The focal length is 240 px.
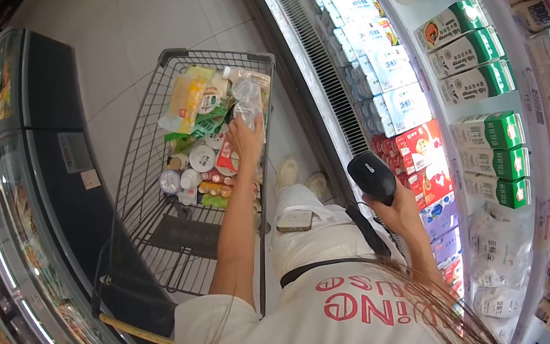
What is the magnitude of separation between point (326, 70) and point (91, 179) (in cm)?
151.5

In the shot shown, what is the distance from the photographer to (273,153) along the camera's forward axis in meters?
1.39

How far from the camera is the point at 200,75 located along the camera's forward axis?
711 millimetres

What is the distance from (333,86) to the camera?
0.88 m

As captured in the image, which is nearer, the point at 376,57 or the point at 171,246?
the point at 376,57

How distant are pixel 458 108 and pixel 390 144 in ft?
0.84

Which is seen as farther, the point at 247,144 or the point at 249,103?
the point at 249,103

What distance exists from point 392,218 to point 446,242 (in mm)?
561

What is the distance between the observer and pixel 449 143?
0.54 m

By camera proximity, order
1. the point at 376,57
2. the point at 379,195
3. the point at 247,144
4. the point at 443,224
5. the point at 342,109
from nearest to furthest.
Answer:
the point at 379,195 < the point at 247,144 < the point at 376,57 < the point at 443,224 < the point at 342,109

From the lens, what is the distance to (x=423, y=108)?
2.006ft

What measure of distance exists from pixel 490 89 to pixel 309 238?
0.52 meters

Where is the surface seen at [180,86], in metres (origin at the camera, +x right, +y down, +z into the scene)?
(-0.328, -0.288, 0.730)

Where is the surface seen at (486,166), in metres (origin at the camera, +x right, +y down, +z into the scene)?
(0.535, -0.017, 0.424)

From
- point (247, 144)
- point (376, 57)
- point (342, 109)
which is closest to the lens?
point (247, 144)

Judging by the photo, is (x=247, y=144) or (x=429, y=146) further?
(x=429, y=146)

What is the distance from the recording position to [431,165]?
649 millimetres

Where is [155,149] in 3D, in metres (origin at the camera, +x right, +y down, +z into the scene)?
(-0.422, -0.078, 0.762)

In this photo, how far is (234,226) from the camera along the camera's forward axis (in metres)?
0.43

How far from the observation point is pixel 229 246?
409mm

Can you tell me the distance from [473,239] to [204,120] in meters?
0.94

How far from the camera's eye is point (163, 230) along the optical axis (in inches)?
28.56

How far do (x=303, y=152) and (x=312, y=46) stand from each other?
2.106 feet
